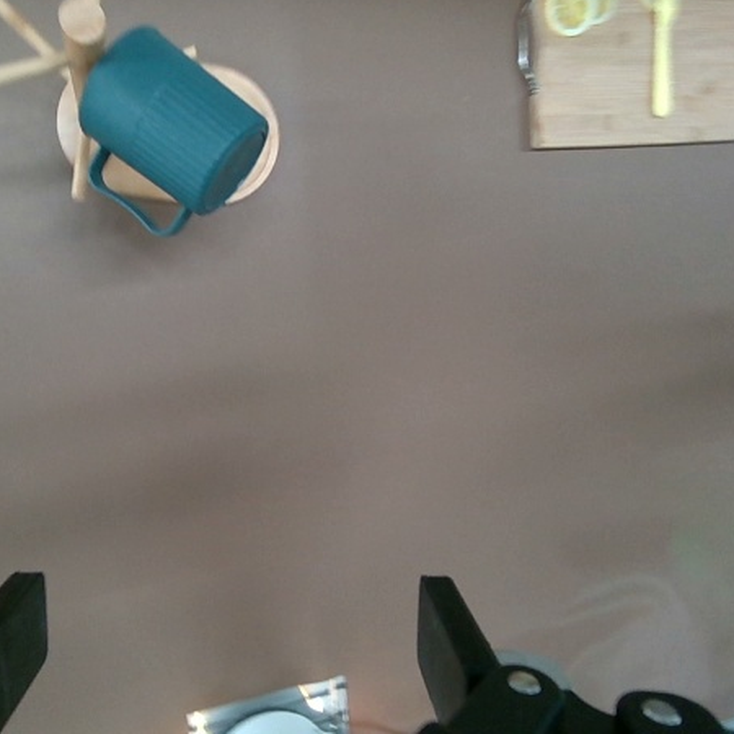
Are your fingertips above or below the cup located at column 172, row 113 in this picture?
below
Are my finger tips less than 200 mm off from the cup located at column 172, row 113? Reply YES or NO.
NO
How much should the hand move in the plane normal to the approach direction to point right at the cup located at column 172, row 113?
left 53 mm; up 185 mm
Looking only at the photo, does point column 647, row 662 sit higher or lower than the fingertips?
lower
